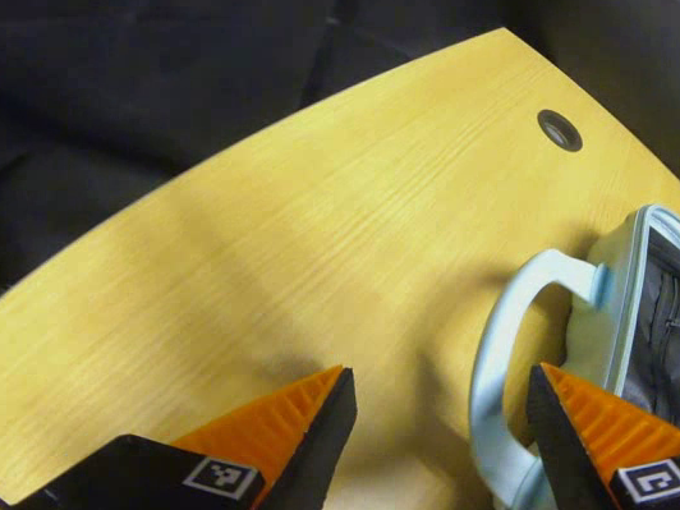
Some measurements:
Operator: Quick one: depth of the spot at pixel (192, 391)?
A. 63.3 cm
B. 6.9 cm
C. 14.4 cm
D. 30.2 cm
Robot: C
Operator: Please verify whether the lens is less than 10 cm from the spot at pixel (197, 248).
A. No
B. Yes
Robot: A
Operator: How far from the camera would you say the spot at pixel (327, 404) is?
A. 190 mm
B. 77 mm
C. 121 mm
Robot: C
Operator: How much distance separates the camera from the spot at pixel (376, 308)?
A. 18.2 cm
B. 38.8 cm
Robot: A
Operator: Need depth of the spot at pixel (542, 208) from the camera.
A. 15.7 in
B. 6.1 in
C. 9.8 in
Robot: C
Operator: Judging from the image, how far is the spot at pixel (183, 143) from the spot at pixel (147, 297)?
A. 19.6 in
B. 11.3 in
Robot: A
